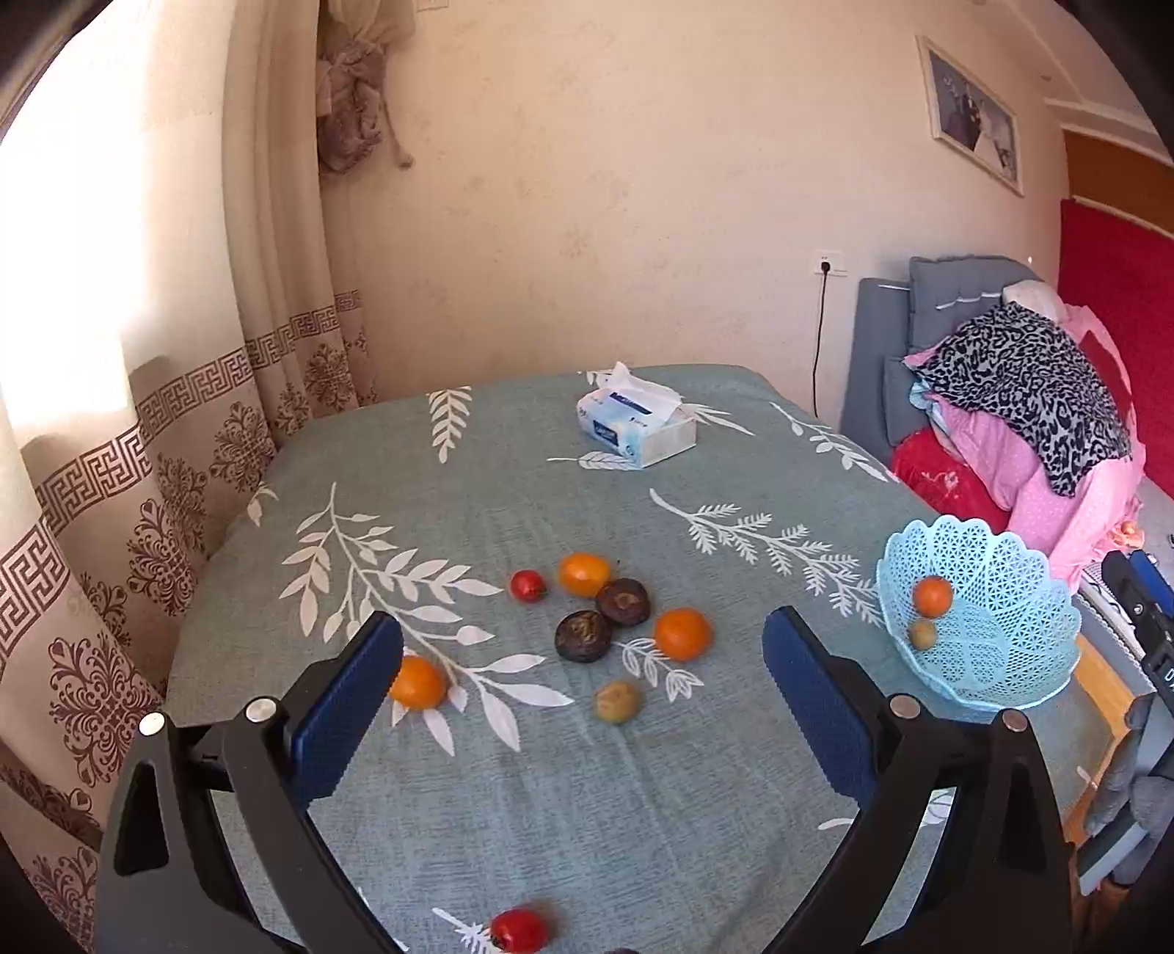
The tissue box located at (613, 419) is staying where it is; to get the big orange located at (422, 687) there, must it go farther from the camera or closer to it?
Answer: Farther.
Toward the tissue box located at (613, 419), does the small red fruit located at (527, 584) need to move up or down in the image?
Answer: Up.
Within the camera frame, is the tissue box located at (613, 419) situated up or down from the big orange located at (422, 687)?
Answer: Up.
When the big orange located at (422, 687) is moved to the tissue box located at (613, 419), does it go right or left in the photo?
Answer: Right.
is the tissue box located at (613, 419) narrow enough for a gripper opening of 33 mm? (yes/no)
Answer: No.
